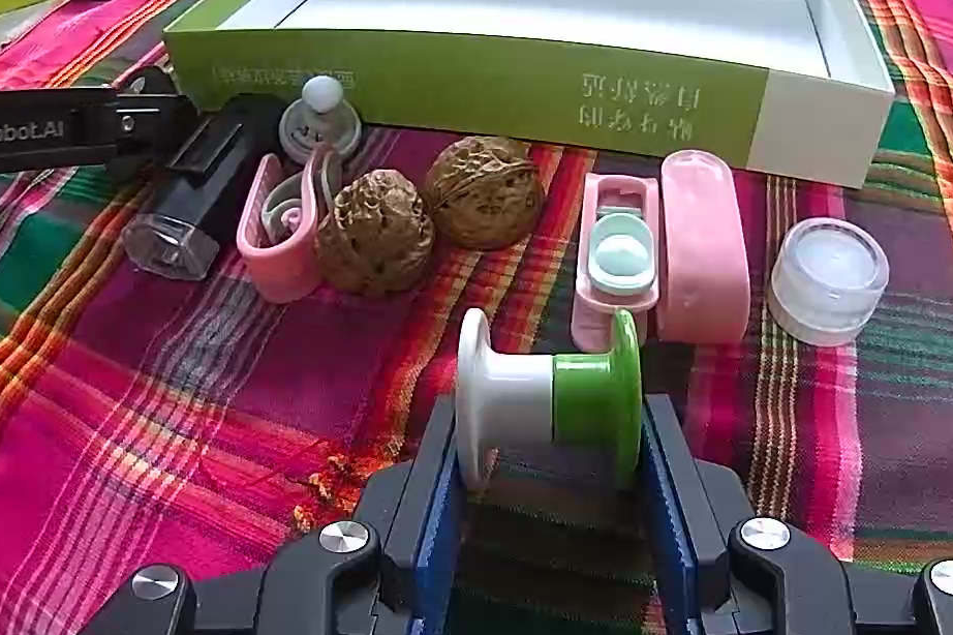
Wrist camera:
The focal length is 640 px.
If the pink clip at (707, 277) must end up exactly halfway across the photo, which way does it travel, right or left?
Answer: Left.
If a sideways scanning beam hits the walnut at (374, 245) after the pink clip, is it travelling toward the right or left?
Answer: Left.
